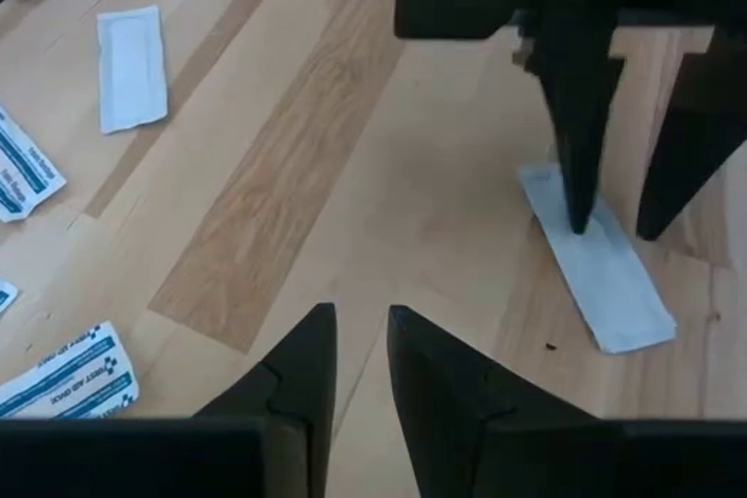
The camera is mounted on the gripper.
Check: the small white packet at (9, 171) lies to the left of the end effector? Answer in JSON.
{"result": true}
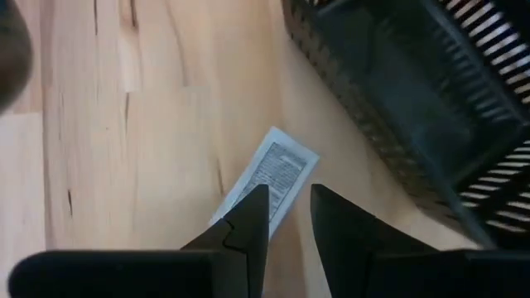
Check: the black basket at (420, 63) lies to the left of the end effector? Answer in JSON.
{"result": false}
